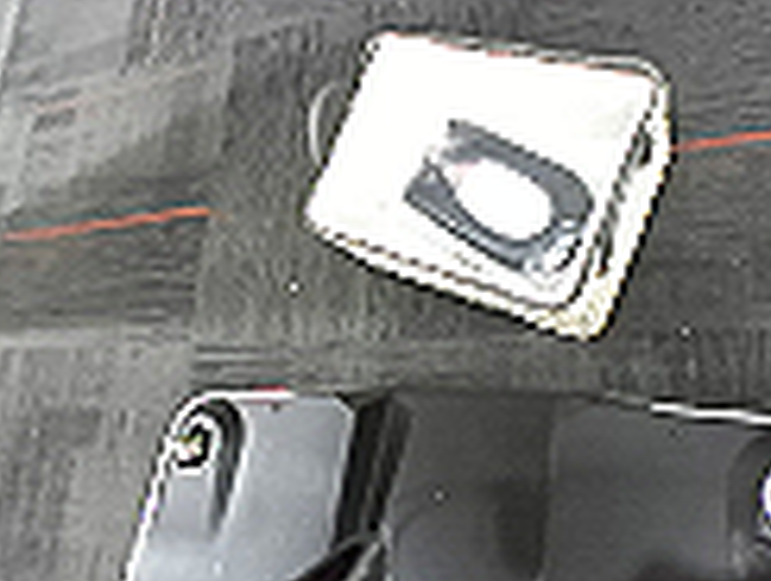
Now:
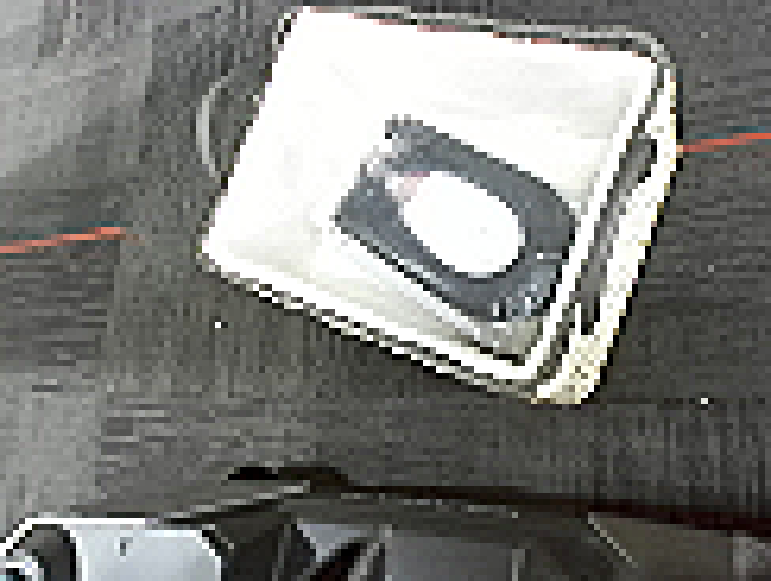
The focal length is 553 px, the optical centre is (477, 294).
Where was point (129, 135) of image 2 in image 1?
[212, 132]
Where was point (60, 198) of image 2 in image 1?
[149, 183]
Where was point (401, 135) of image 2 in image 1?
[457, 134]
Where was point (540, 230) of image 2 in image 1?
[566, 204]
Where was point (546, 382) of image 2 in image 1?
[572, 304]
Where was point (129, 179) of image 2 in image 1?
[213, 167]
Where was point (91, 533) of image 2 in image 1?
[251, 403]
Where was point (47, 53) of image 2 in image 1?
[135, 60]
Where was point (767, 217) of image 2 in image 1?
[736, 199]
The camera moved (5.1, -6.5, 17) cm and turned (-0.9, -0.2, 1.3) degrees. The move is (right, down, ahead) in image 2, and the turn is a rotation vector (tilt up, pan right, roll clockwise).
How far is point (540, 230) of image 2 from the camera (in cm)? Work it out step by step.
Match in image 1: (566, 204)
Lens distortion: small
Without the rotation = (566, 204) rotated by (0.9, 0.2, -1.3) degrees = (566, 193)
Disparity in y = 193 − 230 = -37 px
Pixels from centre = 193 − 294 = -101 px
Depth = (focal length × move down − pixels from centre × move ahead) / disparity = (553 × (-6.5) − (-101) × 17) / (-37) = (-3594.5 − (-1717)) / (-37) = -1877.5 / (-37) = 50.7 cm
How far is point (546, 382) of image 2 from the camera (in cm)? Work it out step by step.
Match in image 1: (572, 304)
Lens distortion: small
Without the rotation = (572, 304) rotated by (0.9, 0.2, -1.3) degrees = (574, 293)
Disparity in y = 293 − 382 = -89 px
Pixels from centre = 293 − 294 = -1 px
Depth = (focal length × move down − pixels from centre × move ahead) / disparity = (553 × (-6.5) − (-1) × 17) / (-89) = (-3594.5 − (-17)) / (-89) = -3577.5 / (-89) = 40.2 cm
